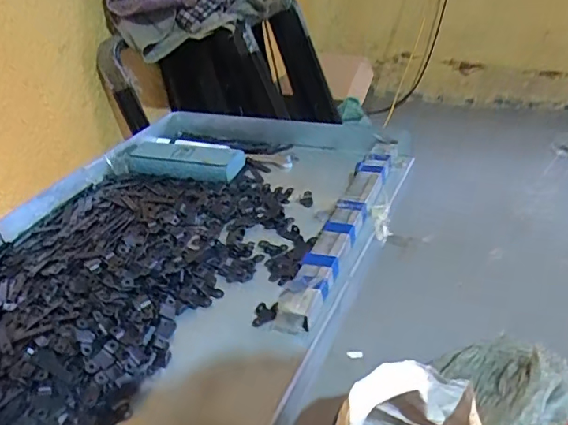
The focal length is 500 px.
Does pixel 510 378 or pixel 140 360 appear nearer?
pixel 140 360

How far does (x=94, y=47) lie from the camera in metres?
1.452

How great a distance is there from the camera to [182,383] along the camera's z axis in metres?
0.406

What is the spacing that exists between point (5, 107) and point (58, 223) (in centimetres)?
88.3

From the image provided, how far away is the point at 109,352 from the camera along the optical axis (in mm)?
421

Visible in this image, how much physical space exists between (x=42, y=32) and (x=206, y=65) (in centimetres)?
47.7

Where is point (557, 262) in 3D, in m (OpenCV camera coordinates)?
(0.893, 0.165, 1.638)

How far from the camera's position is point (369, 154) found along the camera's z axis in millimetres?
655

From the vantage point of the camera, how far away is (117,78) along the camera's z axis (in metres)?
1.476

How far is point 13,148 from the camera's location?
4.423ft

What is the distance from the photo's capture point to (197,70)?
64.07 inches

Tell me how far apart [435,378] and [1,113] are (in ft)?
4.047

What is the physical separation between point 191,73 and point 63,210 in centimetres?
110.7

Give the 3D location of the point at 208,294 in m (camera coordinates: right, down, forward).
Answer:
(-0.073, 0.079, 0.482)

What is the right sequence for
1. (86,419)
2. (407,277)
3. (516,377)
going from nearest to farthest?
(86,419)
(516,377)
(407,277)

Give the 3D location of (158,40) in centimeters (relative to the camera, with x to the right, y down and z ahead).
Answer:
(-35.9, -49.3, 143.4)

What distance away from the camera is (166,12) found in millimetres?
1400

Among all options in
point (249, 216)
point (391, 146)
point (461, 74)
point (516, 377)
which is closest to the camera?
point (249, 216)

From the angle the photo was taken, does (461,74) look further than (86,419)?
Yes

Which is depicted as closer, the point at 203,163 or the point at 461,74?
the point at 203,163

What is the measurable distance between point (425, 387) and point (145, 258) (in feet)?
2.309

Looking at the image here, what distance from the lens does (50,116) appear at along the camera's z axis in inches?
55.99

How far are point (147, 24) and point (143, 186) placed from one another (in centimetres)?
91.6
